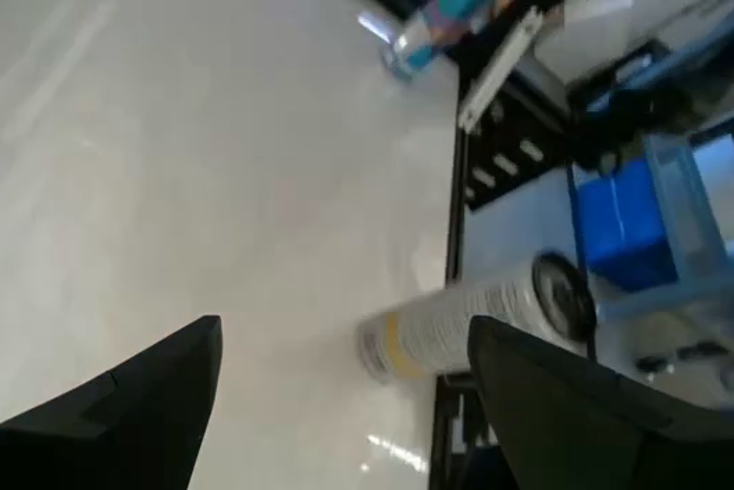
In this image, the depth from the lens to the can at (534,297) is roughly 0.238 meters.
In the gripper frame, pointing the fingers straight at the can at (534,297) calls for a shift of 0.113 meters right and 0.047 meters down.
